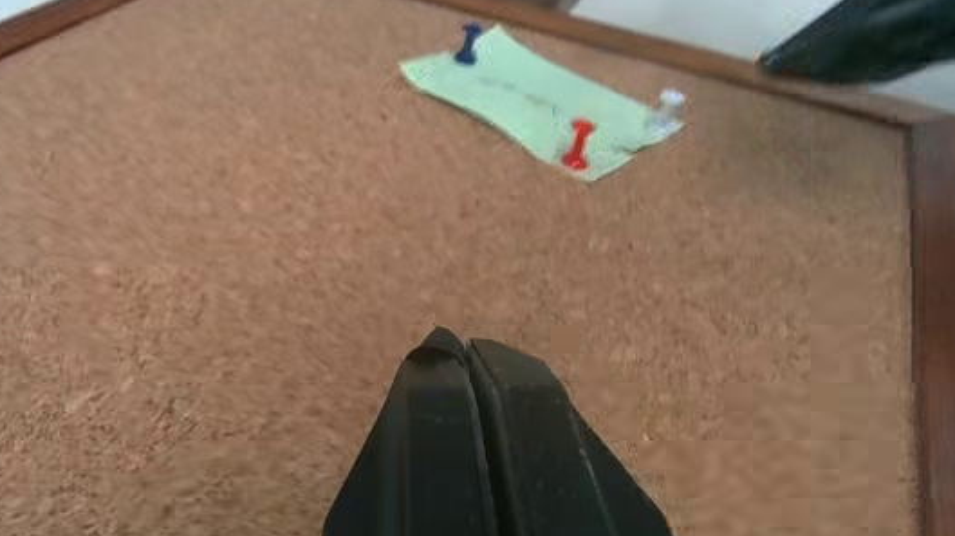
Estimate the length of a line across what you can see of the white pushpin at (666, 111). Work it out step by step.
Physical size ≈ 1.4 cm
Edges: (663, 134), (670, 89)
Size in the image = √((670 - 663)² + (134 - 89)²) = 46 px
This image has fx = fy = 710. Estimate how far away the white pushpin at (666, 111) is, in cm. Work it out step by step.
Depth = focal length · physical size / size in the image = 710 · 1.4 / 46 = 21.6 cm
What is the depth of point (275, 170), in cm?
18.4
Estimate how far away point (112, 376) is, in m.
0.132
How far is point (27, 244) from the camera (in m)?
0.157
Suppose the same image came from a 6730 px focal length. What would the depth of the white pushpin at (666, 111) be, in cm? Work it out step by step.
Depth = focal length · physical size / size in the image = 6730 · 1.4 / 46 = 204.8 cm
